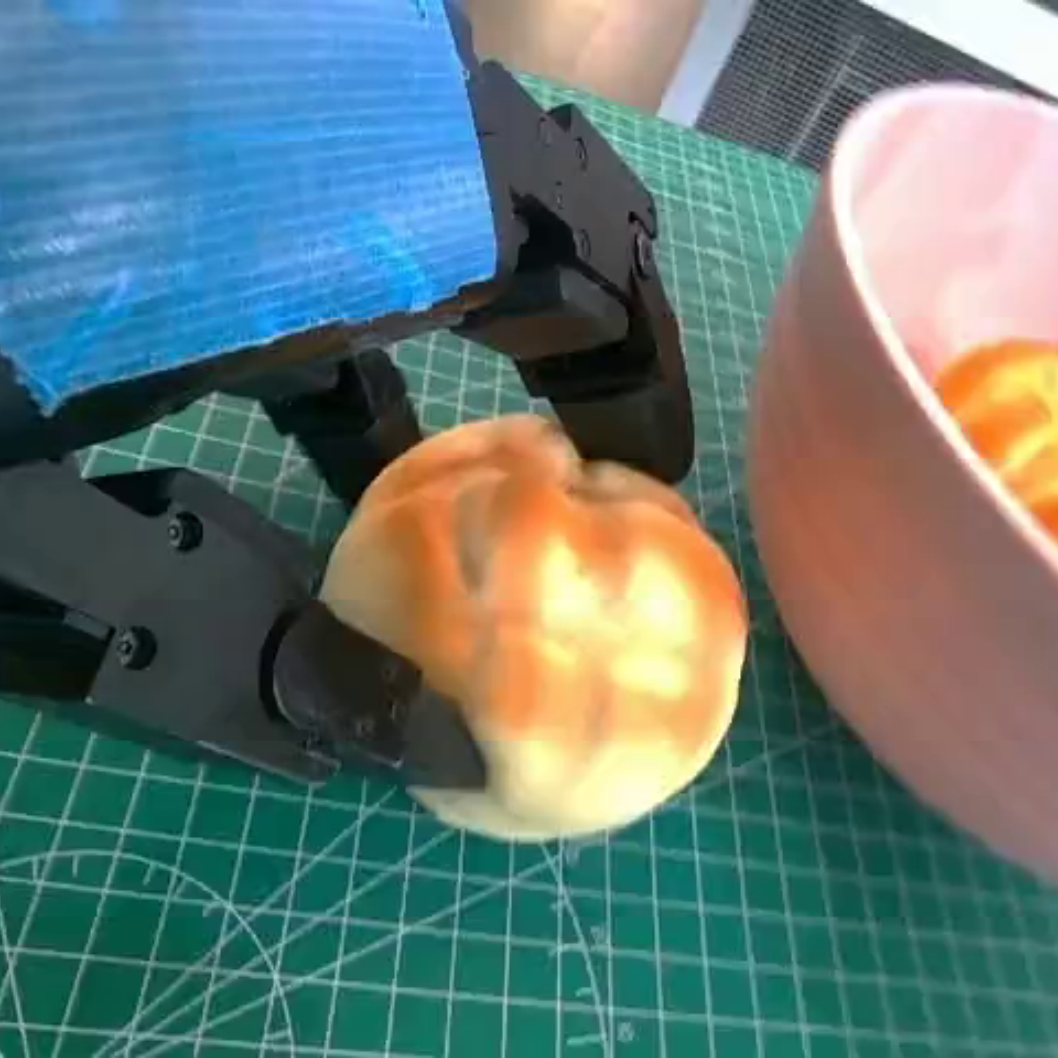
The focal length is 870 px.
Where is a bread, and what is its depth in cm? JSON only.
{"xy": [552, 585], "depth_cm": 13.0}
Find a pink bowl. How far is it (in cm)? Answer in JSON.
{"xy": [984, 214], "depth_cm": 21.6}
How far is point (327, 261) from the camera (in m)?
0.065
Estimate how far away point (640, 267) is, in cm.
12.6
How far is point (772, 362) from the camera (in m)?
0.166
